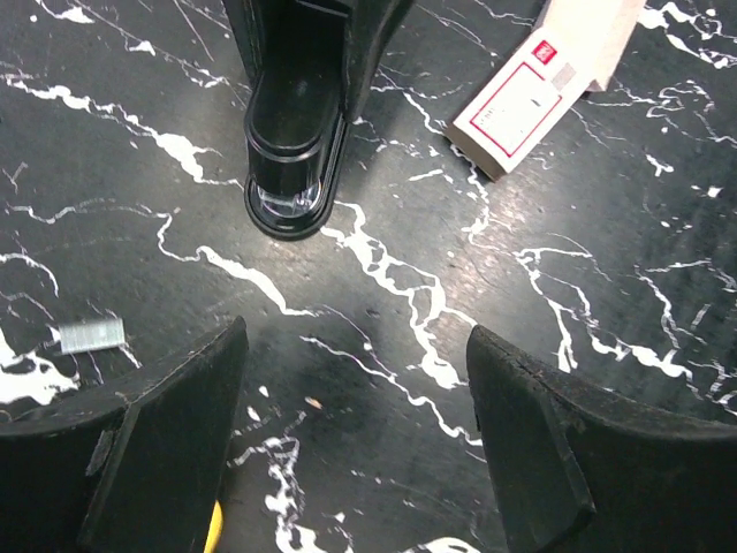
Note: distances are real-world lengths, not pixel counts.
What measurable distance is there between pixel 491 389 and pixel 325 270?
117mm

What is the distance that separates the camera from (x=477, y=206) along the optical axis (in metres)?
0.23

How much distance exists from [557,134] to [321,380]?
0.572ft

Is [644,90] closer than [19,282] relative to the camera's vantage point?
No

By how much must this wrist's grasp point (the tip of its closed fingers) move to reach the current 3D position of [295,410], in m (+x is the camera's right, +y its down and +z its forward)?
(-0.029, 0.044, 0.066)

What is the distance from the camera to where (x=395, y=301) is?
8.74 inches

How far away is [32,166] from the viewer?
0.21m

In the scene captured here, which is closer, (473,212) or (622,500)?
(622,500)

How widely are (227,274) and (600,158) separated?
20.0cm

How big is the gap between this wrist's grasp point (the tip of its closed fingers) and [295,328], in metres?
0.07

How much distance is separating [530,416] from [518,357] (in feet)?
0.07

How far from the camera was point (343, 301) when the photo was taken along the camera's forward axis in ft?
0.72

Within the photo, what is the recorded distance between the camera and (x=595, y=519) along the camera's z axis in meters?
0.07

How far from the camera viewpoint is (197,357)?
10.9cm

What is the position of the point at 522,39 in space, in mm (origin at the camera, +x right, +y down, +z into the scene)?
(85, -125, 233)

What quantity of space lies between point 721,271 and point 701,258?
13 mm

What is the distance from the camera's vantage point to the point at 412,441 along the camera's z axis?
0.724 feet

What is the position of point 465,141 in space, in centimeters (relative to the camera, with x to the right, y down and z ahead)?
(5.1, -6.7, 21.7)

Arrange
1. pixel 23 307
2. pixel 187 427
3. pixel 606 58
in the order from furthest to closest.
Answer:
pixel 606 58 → pixel 23 307 → pixel 187 427

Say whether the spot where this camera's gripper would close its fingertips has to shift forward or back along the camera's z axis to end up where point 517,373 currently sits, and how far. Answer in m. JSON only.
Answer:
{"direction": "back", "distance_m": 0.049}

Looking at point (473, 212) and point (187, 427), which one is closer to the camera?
point (187, 427)

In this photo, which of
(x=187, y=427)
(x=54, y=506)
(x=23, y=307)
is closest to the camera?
(x=54, y=506)

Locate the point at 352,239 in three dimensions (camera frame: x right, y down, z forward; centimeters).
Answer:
(-0.3, -2.0, 22.1)

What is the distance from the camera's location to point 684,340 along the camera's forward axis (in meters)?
0.24

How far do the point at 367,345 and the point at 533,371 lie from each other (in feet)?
0.41

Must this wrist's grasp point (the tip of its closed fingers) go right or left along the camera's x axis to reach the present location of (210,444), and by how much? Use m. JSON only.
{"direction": "left", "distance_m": 0.037}

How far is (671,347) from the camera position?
237 millimetres
